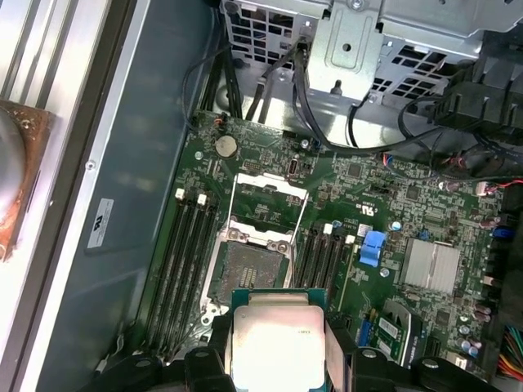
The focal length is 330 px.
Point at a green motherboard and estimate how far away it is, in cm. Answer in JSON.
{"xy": [355, 198], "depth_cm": 30.4}
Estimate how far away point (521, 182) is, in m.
0.288
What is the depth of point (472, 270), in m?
0.297
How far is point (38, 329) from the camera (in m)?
0.150
